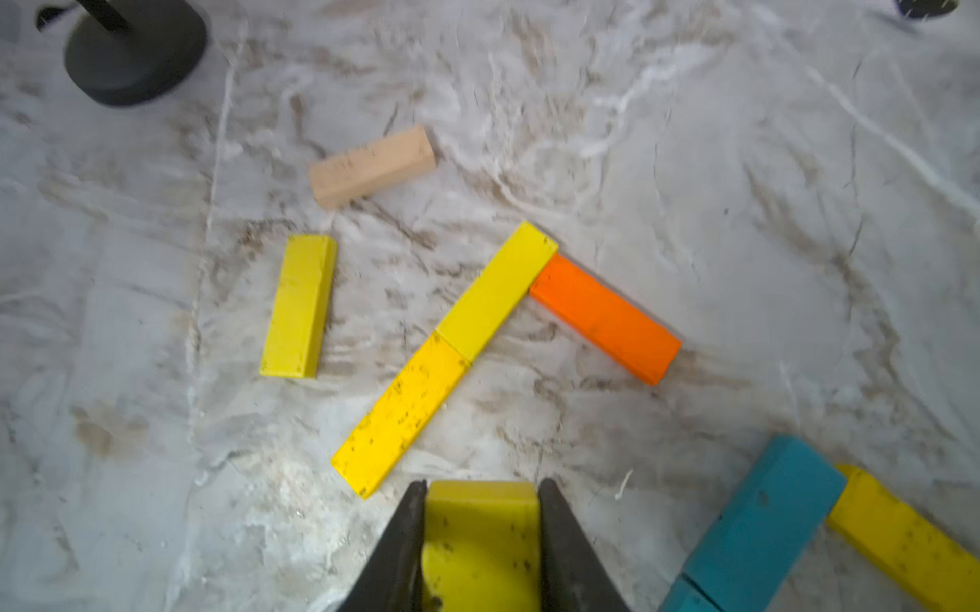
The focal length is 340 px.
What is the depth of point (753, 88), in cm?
26.3
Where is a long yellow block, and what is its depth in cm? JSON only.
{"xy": [375, 444], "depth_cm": 19.3}
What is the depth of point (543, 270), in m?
0.216
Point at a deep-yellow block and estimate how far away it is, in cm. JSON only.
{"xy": [481, 544], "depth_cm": 8.0}
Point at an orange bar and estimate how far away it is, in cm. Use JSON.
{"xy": [600, 315], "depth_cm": 20.7}
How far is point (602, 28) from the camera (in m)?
0.288
